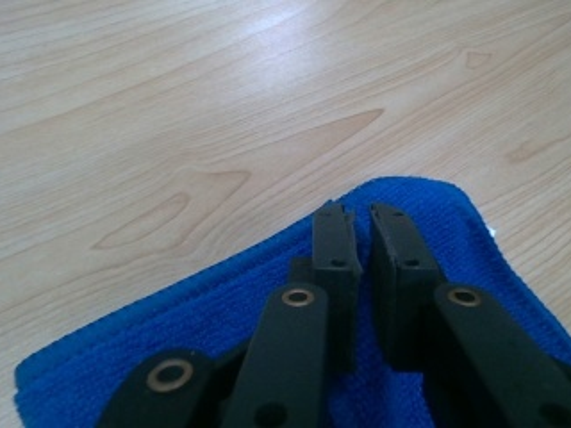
How far is it from the point at <113, 366> over to the point at <152, 250>, in centimetres?
Answer:
5.3cm
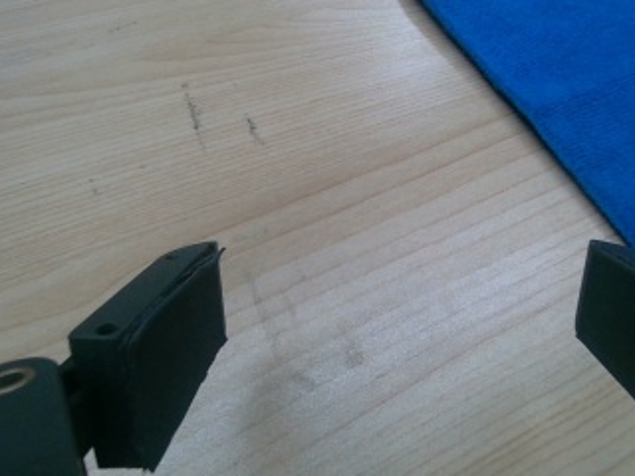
How far is it from the point at <270, 22> over to the point at <296, 437>, in centimetres?
Answer:
18.8cm
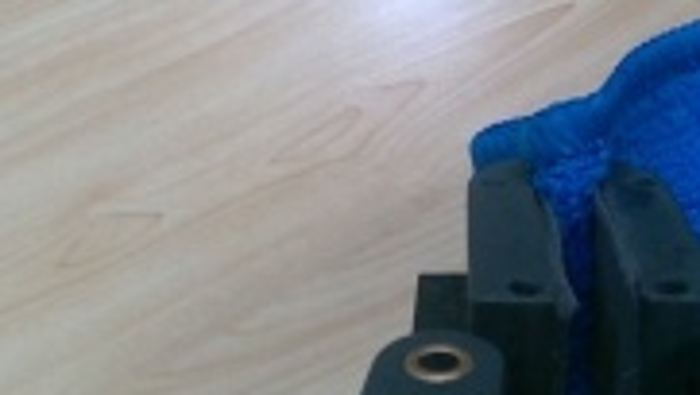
How far is it from the point at <141, 25> over to the point at <404, 242>, in centimetres?
Answer:
14.4cm
